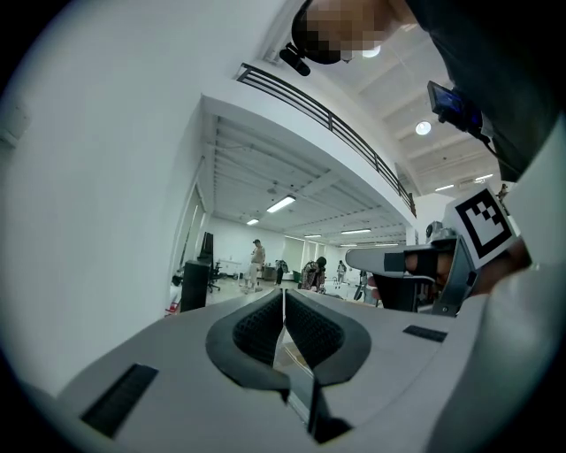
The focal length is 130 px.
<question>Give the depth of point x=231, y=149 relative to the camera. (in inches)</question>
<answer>About 75 in</answer>
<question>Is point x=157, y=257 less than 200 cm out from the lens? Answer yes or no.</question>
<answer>Yes</answer>
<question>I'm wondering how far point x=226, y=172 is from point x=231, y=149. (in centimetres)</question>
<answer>About 74 cm</answer>
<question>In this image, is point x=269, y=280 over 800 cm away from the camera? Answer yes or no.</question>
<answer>No</answer>
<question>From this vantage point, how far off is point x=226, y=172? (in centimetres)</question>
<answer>About 255 cm</answer>
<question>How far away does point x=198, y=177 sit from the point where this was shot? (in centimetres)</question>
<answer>About 224 cm</answer>
